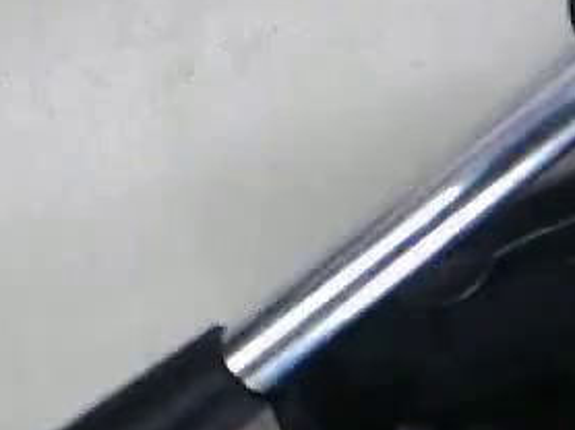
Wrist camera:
Q1. So is the spot at (x=329, y=317) further from the camera than 0.094 m, would you say?
A1. yep

Q2. Give an estimate of the distance between the spot at (x=329, y=317) and the spot at (x=106, y=195). [meters] Answer in a sentence.
A2. My estimate is 0.061 m.

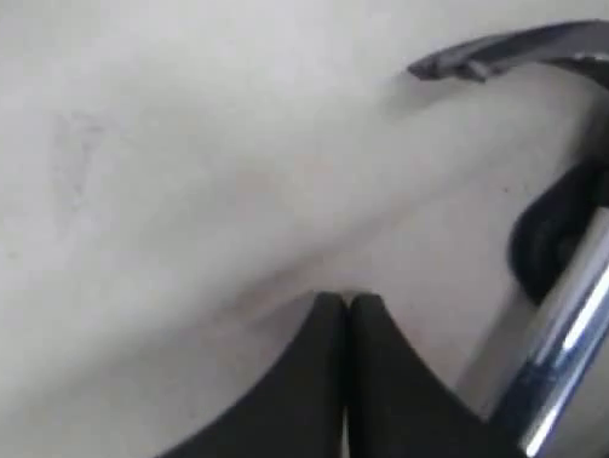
Q3. So is the spot at (x=74, y=241) further from the camera than 0.29 m, would you say?
A3. nope

Q4. Give an estimate of the distance between the spot at (x=296, y=440) and the spot at (x=7, y=425). [meters] Answer in a sentence.
A4. My estimate is 0.088 m.

